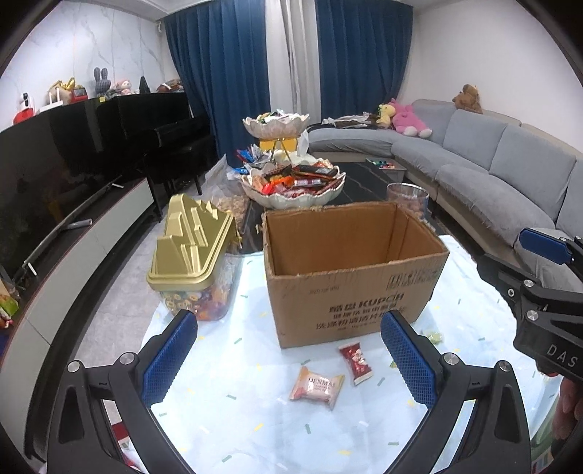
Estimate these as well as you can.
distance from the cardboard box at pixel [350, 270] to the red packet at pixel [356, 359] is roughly 14 cm
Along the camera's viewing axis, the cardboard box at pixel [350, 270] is 23 cm out.
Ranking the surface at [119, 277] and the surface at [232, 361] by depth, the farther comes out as the surface at [119, 277].
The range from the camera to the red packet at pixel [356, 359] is 27 cm.
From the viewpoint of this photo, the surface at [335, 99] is 217 cm away.
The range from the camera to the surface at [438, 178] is 109 cm.
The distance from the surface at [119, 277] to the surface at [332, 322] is 136 cm.
